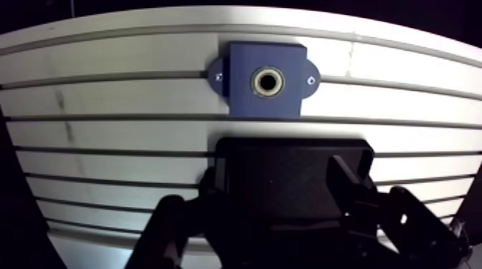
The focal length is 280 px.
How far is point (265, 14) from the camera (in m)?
0.256
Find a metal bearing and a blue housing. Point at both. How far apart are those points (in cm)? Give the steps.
Metal bearing: pixel (267, 81), depth ≈ 26.6 cm
Blue housing: pixel (244, 100), depth ≈ 27.5 cm
Difference across the image ≈ 2.9 cm
Depth difference = 27.5 - 26.6 = 0.9 cm
Distance = sqrt(difference across the image^2 + depth difference^2) = sqrt(2.9^2 + 0.9^2) = 3.0 cm
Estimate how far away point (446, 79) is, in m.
0.280
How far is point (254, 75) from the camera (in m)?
0.262
